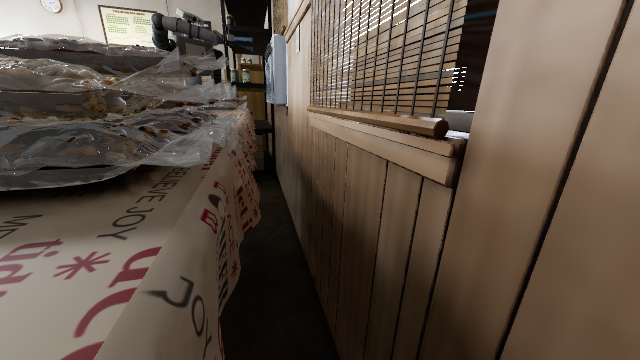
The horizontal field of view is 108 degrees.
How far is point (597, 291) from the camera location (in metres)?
0.176

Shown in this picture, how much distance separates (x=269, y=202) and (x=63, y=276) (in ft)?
6.430

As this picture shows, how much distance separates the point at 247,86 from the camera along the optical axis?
2.273 m

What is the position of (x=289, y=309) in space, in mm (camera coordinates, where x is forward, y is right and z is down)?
(988, -127, 541)

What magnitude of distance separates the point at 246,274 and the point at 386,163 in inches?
39.86

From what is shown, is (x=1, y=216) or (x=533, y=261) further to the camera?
(x=533, y=261)

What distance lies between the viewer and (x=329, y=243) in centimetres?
84.5

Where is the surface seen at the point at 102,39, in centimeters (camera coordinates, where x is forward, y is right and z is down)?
(456.8, -420.3, -271.5)

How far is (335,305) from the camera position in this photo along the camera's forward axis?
0.816 meters

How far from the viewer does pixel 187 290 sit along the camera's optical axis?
97 mm

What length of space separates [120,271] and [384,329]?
527mm

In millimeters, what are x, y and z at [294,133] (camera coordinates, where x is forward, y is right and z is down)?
(1443, -156, -284)

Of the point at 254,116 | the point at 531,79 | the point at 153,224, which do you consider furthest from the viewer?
the point at 254,116

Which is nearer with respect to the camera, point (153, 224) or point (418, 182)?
point (153, 224)

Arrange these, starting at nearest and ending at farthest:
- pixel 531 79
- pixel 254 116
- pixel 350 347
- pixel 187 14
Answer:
pixel 531 79
pixel 350 347
pixel 187 14
pixel 254 116

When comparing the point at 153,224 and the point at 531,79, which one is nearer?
the point at 153,224

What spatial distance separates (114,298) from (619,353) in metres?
0.305

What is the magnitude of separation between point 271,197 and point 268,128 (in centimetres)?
77.1

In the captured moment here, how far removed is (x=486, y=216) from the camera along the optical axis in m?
0.258

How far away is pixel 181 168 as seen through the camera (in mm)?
234

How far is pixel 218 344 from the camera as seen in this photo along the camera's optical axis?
125mm

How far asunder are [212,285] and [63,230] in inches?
3.15

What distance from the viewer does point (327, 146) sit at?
805 millimetres
